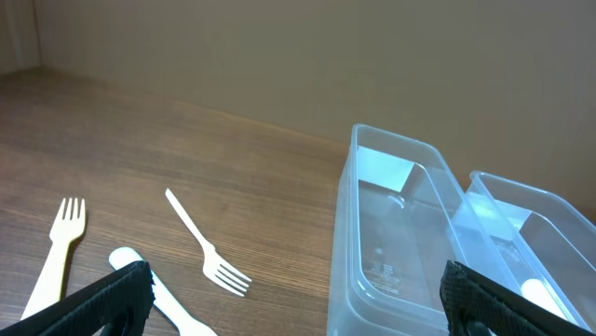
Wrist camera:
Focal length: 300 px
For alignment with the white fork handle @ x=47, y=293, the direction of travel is left.
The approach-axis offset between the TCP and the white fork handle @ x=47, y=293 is 3.7 inches.
